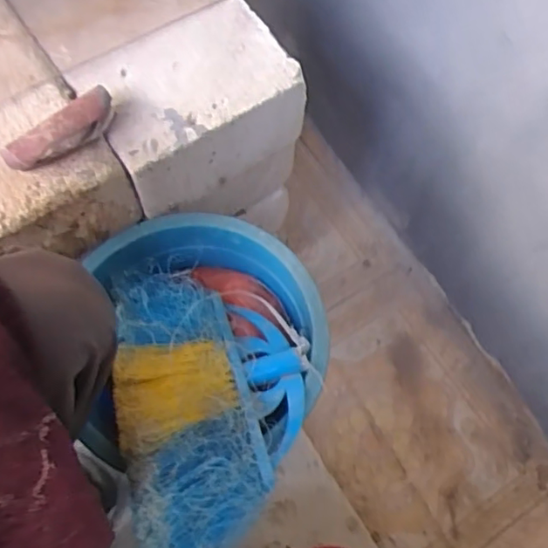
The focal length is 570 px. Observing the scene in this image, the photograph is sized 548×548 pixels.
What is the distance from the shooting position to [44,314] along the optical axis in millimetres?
364

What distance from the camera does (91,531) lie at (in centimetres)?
31.3

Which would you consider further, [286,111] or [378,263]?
[378,263]

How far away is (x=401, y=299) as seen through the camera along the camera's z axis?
35.82 inches

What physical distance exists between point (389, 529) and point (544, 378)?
0.301 meters

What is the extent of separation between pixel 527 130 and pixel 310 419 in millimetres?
487

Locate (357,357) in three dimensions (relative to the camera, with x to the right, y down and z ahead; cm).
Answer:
(12.9, 12.9, 87.4)

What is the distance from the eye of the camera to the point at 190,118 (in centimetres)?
54.7

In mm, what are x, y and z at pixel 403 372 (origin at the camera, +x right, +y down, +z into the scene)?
(201, 152, 870)

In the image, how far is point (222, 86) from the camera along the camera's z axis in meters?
0.560

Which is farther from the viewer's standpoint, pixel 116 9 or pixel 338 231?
pixel 338 231

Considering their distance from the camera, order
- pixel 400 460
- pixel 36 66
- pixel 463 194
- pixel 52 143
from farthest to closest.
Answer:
pixel 400 460 > pixel 463 194 > pixel 36 66 > pixel 52 143

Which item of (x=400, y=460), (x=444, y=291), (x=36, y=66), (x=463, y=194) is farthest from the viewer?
(x=444, y=291)

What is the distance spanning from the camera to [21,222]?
497 mm

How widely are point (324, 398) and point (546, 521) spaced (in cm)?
35.8

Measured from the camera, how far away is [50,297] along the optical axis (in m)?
0.371

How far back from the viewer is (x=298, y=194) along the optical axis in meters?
1.011

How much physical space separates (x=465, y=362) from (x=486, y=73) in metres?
0.459

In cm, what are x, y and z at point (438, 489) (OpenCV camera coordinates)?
(23.5, 30.8, 79.4)

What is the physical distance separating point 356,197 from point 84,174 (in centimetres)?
54.8

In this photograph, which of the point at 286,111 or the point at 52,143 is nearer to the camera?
the point at 52,143

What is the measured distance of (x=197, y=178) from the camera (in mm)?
590

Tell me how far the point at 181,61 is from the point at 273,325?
272 mm
